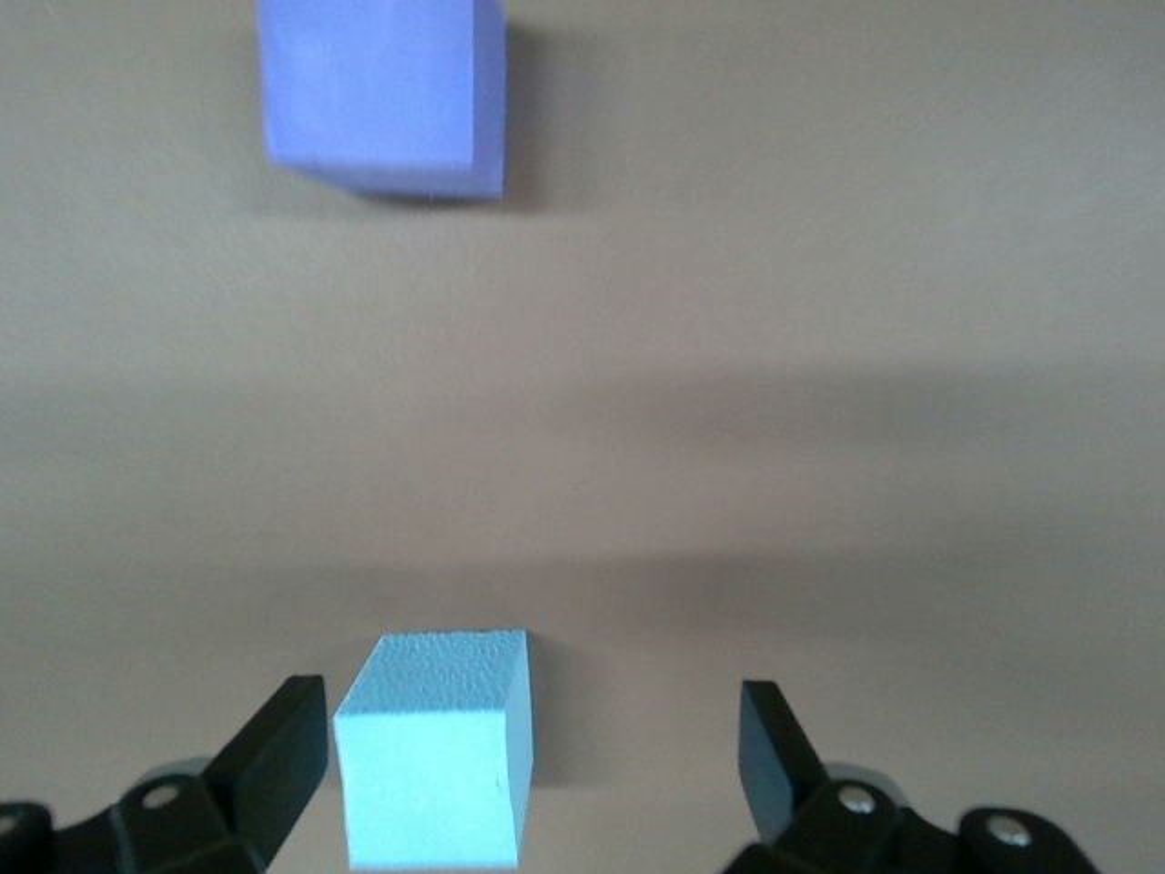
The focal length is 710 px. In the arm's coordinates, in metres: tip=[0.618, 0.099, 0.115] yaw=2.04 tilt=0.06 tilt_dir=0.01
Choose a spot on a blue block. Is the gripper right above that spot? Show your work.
Blue block: at (434, 729)
Going straight down, the gripper lands at: (565, 538)
Error right in the image: about -0.040 m
Error up in the image: about -0.042 m
Image right, in the arm's axes = (cos(yaw), sin(yaw)) = (cos(2.04), sin(2.04)) = (-0.452, 0.892)
Image up, in the arm's axes = (-sin(yaw), cos(yaw)) = (-0.892, -0.452)
Move = error right * image right + error up * image up = -0.040 * (-0.452, 0.892) + (-0.042) * (-0.892, -0.452) = (0.056, -0.017) m
New position = tip + move = (0.618, 0.099) + (0.056, -0.017) = (0.674, 0.082) m
Length of the move = sqrt(0.056^2 + (-0.017)^2) = 0.059 m
Lined up (within 0.02 m)? 0.059 >= 0.02, so no
